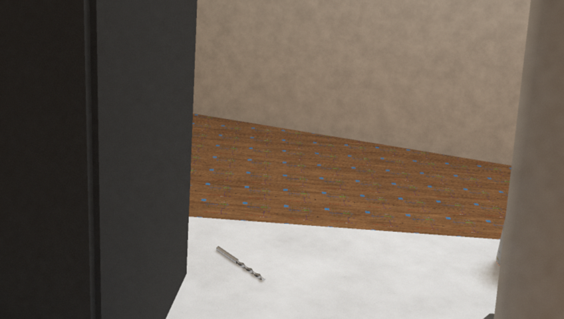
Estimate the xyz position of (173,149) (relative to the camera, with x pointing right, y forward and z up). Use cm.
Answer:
(-8.7, 50.5, 0.8)

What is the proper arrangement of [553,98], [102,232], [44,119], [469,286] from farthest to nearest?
1. [469,286]
2. [102,232]
3. [44,119]
4. [553,98]

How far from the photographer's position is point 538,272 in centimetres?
22.5

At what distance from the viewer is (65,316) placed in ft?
1.198

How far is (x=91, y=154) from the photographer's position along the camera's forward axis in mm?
335

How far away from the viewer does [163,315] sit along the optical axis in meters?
0.537

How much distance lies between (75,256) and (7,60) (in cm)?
11.1

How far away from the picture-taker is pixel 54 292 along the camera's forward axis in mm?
360

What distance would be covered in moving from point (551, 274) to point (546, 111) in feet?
0.196

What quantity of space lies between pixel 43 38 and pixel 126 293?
7.27 inches

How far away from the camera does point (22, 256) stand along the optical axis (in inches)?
13.93

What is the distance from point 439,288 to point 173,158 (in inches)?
12.08

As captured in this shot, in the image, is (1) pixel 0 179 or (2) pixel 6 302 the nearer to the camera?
(1) pixel 0 179

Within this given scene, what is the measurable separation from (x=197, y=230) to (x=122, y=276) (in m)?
0.303

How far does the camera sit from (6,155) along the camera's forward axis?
0.333 m

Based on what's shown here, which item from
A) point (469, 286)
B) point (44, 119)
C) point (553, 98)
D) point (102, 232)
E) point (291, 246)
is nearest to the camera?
point (553, 98)

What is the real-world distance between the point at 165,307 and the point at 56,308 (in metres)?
0.188

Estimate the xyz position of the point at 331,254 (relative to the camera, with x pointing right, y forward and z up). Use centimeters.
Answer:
(5.4, 68.4, -10.3)

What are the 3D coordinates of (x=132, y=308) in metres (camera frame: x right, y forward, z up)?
(-0.103, 0.438, -0.103)

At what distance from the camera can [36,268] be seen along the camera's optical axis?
0.356 m

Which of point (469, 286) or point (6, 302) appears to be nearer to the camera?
point (6, 302)

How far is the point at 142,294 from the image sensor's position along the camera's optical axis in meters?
0.461
